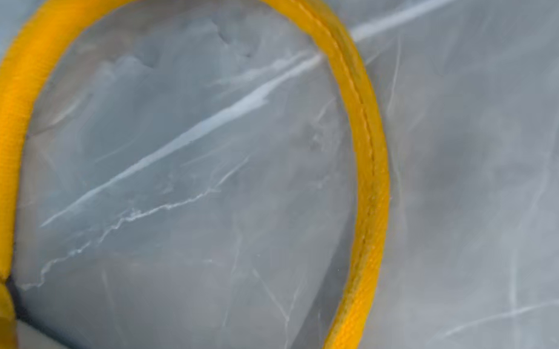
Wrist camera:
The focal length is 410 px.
the yellow handle at (368, 183) z distance from camera: 13.3 cm
distance the yellow handle at (368, 183) to point (289, 121): 3.5 cm
point (284, 0) distance from viewpoint: 14.1 cm
